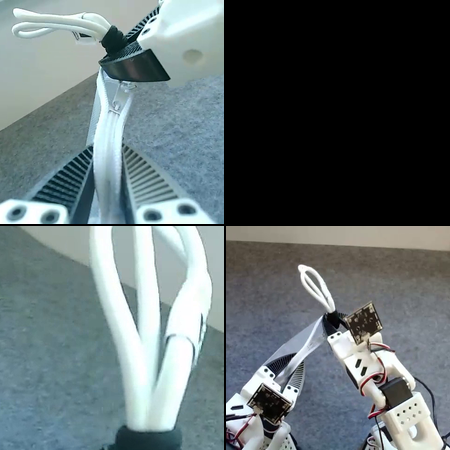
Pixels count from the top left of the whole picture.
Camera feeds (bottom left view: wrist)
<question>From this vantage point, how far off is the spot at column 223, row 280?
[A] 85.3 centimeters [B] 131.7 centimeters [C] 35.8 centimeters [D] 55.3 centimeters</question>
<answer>[D]</answer>
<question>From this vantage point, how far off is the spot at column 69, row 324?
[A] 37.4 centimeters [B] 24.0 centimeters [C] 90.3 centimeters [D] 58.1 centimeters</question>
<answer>[D]</answer>
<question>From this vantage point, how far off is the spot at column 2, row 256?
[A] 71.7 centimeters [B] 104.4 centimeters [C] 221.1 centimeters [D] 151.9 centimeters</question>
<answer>[A]</answer>
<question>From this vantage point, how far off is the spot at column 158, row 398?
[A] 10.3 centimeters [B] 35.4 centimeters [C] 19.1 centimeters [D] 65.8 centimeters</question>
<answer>[A]</answer>
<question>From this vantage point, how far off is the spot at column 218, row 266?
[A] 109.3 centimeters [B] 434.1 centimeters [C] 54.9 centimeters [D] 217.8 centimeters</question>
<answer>[C]</answer>
